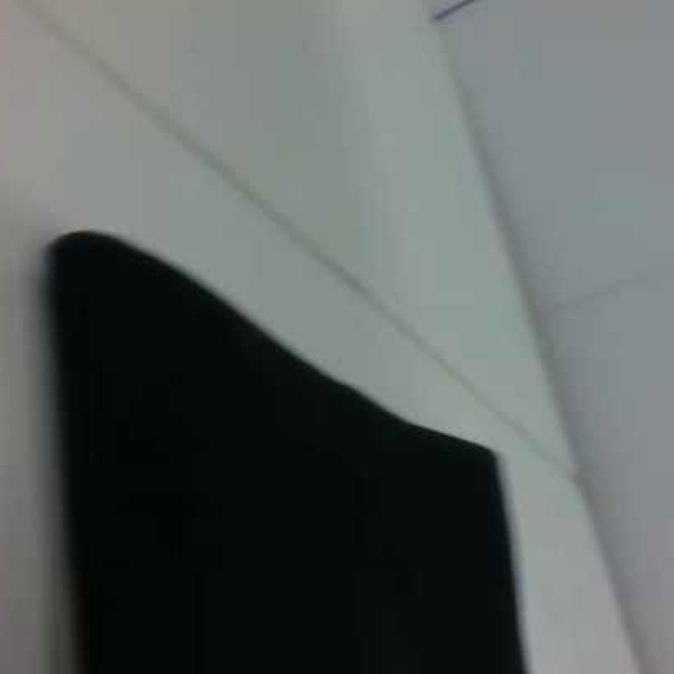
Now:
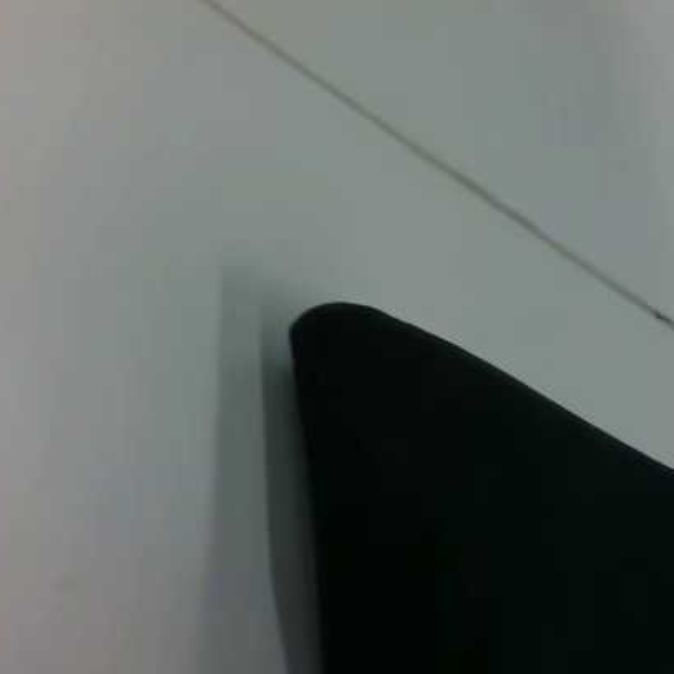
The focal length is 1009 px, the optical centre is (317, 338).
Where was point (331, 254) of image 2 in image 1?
[81, 193]
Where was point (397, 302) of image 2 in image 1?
[133, 239]
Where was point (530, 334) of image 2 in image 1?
[237, 279]
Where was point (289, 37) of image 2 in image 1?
[50, 6]
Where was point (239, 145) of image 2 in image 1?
[8, 93]
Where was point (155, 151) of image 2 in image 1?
out of view
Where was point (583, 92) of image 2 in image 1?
[290, 86]
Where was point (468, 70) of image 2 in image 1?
[197, 54]
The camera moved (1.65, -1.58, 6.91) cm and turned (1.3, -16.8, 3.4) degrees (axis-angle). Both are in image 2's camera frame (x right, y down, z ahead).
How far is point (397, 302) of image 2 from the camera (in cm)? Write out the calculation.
Same point in image 1: (133, 239)
Lens distortion: small
With the camera's turn undone = (133, 239) rotated by (-1.3, 16.8, -3.4) degrees = (426, 265)
Disparity in y = 265 - 302 = -37 px
Pixels from centre = 265 - 338 = -73 px
Depth = (focal length * move down - pixels from centre * move ahead) / disparity = (1009 * (-1.58) - (-73) * 6.91) / (-37) = (-1594.22 - (-504.43)) / (-37) = -1089.79 / (-37) = 29.5 cm
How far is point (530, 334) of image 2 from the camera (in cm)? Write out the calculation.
Same point in image 1: (237, 279)
Lens distortion: small
With the camera's turn undone = (237, 279) rotated by (-1.3, 16.8, -3.4) degrees = (533, 297)
Disparity in y = 297 - 334 = -37 px
Pixels from centre = 297 - 338 = -41 px
Depth = (focal length * move down - pixels from centre * move ahead) / disparity = (1009 * (-1.58) - (-41) * 6.91) / (-37) = (-1594.22 - (-283.31)) / (-37) = -1310.91 / (-37) = 35.4 cm
